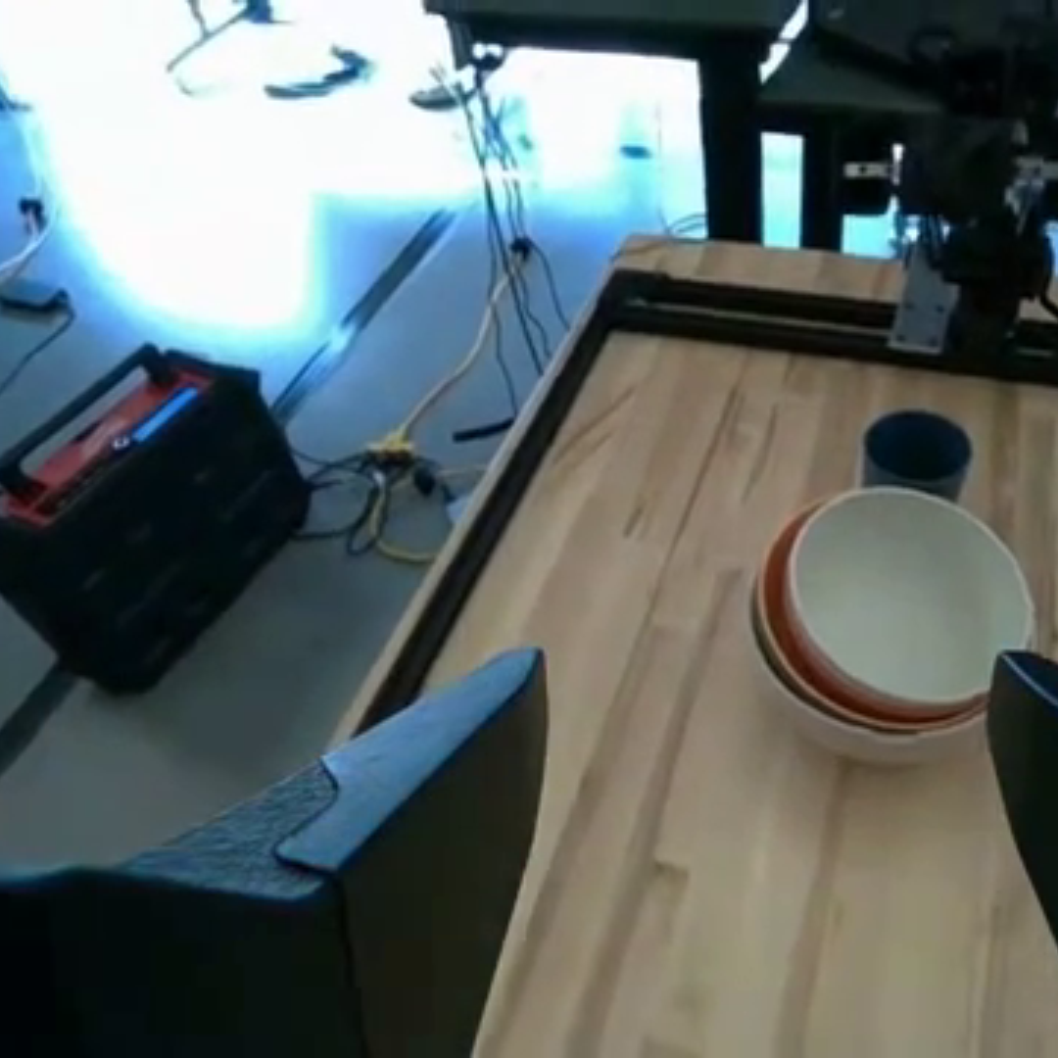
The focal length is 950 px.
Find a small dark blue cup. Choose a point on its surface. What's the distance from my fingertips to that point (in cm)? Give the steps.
Where the fingertips would meet: pixel (763, 705), depth ≈ 11.0 cm
Small dark blue cup: pixel (918, 451), depth ≈ 71.9 cm
Ahead = object depth − fingertip depth = 71.9 − 11.0 = 60.9 cm
Right of the fingertips ≈ 17.3 cm
Down from the fingertips ≈ -8.6 cm
Straight-line distance = √(ahead² + right² + down²) = √(60.9² + 17.3² + (-8.6)²) = 63.9 cm
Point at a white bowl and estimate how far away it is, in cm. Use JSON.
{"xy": [912, 601], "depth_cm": 61.4}
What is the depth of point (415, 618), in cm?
72.9
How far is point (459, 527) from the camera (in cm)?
79.6
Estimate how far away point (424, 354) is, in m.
2.41
